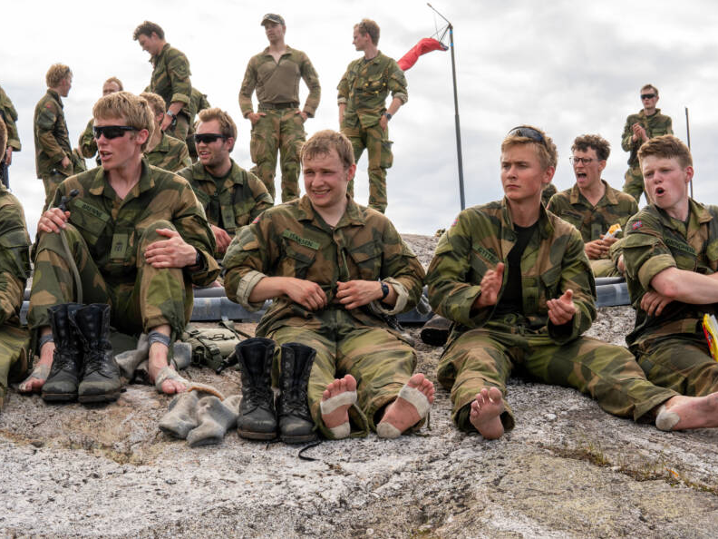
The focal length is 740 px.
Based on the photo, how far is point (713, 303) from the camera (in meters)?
4.18

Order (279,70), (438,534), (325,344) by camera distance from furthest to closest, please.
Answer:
(279,70)
(325,344)
(438,534)

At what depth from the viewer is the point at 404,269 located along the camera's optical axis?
4.12 metres

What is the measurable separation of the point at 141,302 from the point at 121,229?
20.8 inches

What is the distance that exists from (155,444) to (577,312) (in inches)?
83.5

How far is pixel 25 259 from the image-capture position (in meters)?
4.13

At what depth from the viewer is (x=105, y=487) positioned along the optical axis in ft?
9.18

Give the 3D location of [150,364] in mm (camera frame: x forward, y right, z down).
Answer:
(3905, -1091, 495)

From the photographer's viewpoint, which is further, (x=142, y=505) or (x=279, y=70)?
(x=279, y=70)

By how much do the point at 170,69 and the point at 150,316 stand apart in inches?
252

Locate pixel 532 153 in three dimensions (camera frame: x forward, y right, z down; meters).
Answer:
(3.96, 0.94, -0.62)

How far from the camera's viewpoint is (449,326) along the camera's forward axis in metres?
5.34

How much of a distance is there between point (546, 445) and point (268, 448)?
46.6 inches

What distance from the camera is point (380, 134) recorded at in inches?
391

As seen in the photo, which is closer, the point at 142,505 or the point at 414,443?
the point at 142,505

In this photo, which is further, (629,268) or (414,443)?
(629,268)

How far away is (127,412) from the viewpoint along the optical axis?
3536mm

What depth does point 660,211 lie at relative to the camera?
436cm

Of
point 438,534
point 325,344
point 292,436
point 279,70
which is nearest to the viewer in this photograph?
point 438,534

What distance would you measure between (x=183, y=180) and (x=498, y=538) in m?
3.04

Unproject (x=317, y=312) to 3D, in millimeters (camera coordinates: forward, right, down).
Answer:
(4029, -223, 234)

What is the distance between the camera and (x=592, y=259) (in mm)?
7201

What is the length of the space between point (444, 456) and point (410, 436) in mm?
274
